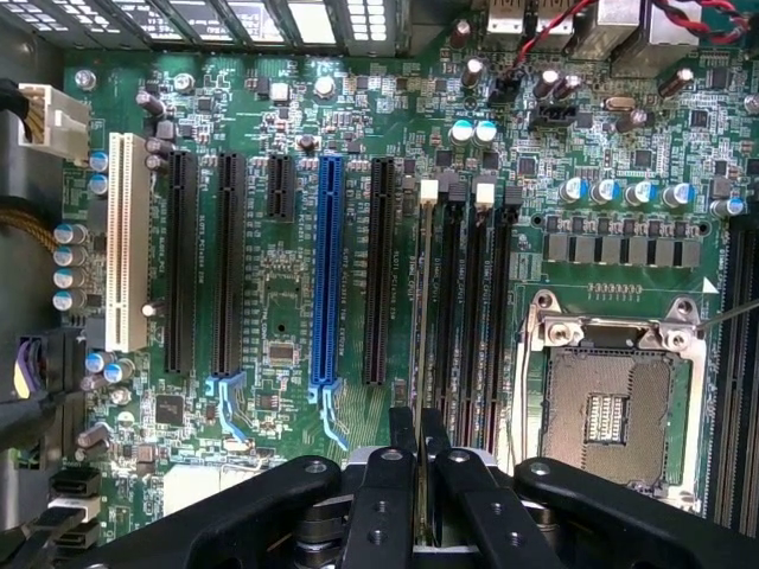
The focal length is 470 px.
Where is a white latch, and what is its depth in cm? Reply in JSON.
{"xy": [429, 186], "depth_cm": 17.2}
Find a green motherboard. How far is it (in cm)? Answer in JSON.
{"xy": [274, 309], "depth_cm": 19.5}
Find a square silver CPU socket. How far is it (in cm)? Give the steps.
Location: (611, 416)
Edges: (513, 389), (701, 403)
Span in the image = √((701 − 513)² + (403 − 389)²) = 189 px
True span ≈ 7.7 cm
Distance = focal length × true span ÷ span in the image = 470 × 7.7 ÷ 189 = 19.1 cm
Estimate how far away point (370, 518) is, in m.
0.079
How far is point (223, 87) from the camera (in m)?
0.191
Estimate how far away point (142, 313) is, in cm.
18.6
